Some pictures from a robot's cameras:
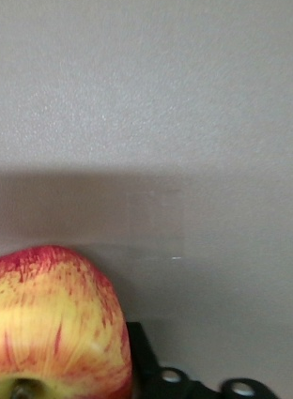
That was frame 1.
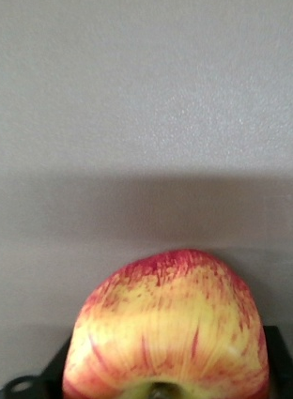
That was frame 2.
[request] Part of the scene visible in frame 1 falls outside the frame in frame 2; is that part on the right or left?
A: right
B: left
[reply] A
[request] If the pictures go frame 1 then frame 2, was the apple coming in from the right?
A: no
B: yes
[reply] A
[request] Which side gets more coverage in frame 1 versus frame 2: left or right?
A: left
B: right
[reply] B
